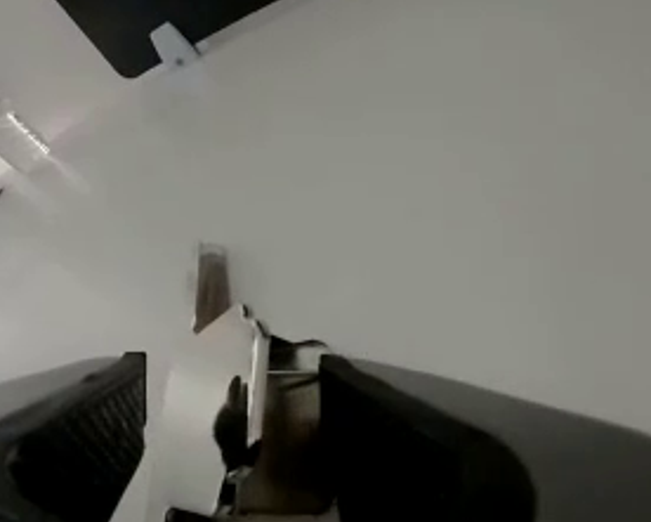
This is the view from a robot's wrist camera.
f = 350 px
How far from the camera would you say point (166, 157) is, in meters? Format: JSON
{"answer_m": 0.285}
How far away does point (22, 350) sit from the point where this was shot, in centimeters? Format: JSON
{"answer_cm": 22.8}
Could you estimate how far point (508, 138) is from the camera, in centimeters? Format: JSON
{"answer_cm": 17.3}
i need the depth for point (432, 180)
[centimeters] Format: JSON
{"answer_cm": 18.0}
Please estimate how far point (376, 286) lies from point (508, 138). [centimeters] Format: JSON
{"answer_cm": 10.1}
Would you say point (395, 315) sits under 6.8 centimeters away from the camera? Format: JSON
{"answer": false}
